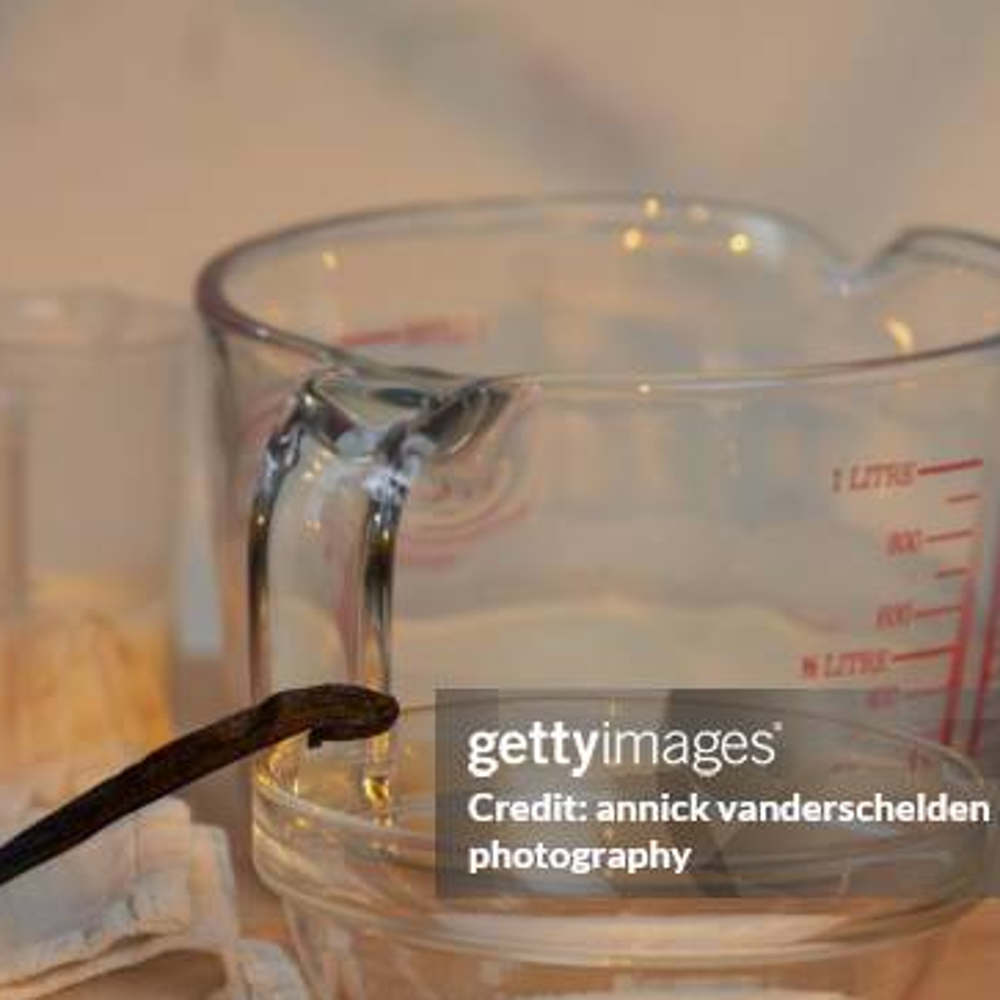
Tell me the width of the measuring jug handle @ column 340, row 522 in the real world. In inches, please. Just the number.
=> 1.0
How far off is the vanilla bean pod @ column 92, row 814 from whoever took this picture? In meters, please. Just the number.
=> 0.674
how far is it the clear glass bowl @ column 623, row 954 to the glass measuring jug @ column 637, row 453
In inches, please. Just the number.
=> 6.5
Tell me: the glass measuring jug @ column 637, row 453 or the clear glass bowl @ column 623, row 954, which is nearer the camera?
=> clear glass bowl
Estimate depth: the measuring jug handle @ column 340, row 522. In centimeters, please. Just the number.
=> 70.5
